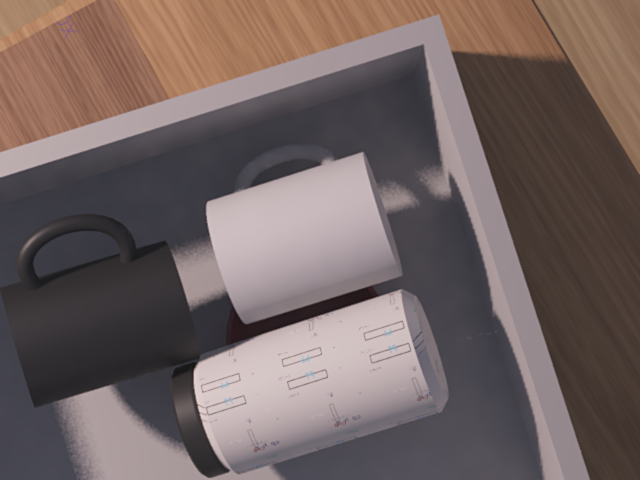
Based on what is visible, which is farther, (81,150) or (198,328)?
(198,328)

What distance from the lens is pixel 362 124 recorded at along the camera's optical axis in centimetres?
108.3

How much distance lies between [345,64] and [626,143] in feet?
3.339

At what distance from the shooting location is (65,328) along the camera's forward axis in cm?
96.1

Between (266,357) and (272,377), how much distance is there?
14 mm

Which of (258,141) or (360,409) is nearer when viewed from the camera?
(360,409)

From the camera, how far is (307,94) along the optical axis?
1.023m

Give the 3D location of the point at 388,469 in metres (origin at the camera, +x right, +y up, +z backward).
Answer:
(0.044, -0.146, -1.071)

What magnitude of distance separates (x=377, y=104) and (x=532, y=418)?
0.226 m

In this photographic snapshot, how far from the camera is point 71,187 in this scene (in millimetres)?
1081

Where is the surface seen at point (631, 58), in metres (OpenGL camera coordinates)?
(0.358, 0.209, -1.933)

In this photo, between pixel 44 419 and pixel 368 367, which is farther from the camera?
pixel 44 419

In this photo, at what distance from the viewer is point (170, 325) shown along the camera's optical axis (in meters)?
0.973

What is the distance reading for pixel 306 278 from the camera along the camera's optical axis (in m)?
0.981

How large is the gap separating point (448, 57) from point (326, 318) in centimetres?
16.8

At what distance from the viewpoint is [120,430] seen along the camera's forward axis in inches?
42.21

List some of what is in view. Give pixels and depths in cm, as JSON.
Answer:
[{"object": "jar", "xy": [309, 386], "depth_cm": 96.6}]

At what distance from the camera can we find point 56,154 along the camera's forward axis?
0.964m
